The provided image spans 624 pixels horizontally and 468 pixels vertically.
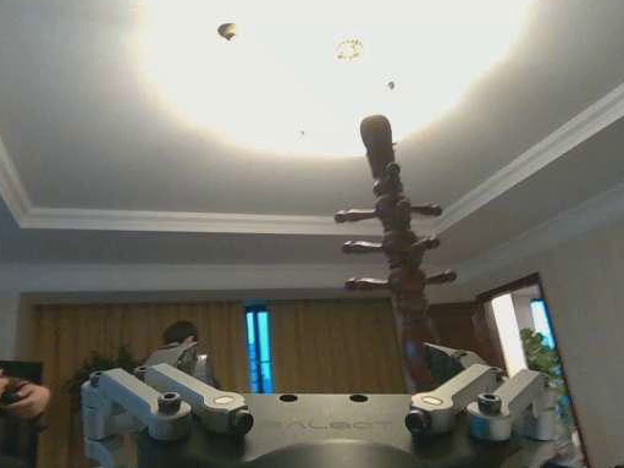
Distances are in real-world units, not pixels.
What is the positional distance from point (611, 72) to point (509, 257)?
266.1 centimetres

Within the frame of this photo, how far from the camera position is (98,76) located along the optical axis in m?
2.163

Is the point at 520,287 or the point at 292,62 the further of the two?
the point at 520,287

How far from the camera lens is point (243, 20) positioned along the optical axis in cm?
196.0

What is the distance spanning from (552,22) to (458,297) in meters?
3.532

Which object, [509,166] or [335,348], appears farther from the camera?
[335,348]

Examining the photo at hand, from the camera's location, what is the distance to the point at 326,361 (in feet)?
17.522

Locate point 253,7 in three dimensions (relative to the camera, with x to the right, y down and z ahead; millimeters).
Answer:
(-236, -903, 1906)

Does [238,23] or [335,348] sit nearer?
[238,23]

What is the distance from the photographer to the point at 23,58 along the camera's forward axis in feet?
6.573

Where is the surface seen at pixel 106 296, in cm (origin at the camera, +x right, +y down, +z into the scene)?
(-186.4, 56.6, 423.0)

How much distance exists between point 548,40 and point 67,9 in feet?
7.062

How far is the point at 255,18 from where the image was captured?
196.1 centimetres

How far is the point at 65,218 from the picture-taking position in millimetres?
3388

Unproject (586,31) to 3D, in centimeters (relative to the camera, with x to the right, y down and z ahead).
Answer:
(129.7, -96.0, 232.5)

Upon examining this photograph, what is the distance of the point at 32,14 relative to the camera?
1.796 metres

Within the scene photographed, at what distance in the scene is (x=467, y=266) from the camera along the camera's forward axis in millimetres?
5640

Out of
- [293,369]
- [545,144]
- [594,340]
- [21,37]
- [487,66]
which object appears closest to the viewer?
[21,37]

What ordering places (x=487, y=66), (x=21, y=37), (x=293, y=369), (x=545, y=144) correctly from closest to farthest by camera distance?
(x=21, y=37) < (x=487, y=66) < (x=545, y=144) < (x=293, y=369)

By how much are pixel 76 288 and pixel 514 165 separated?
3756 millimetres

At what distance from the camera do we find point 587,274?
4.172 meters

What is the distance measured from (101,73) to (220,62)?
21.48 inches

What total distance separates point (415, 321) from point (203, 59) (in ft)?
5.374
